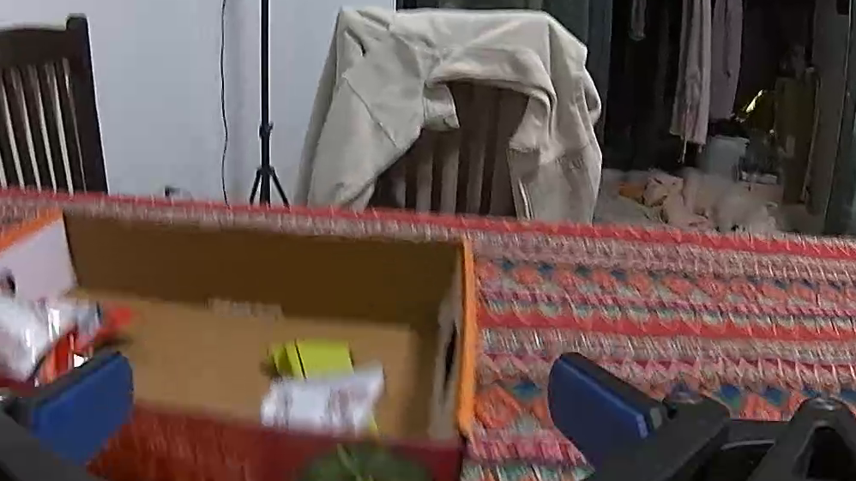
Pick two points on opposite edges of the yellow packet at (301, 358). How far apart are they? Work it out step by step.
True size ≈ 5.1 cm
Opposite edges: (269, 361), (351, 356)
Size in the image = √((351 - 269)² + (361 - 356)²) = 82 px
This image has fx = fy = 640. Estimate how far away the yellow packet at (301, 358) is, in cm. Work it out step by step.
Depth = focal length · true size / size in the image = 640 · 5.1 / 82 = 39.8 cm
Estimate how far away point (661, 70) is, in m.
2.974
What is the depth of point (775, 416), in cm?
32.5
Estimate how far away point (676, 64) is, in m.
2.943
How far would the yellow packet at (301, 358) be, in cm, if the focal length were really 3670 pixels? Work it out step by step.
Depth = focal length · true size / size in the image = 3670 · 5.1 / 82 = 228.3 cm
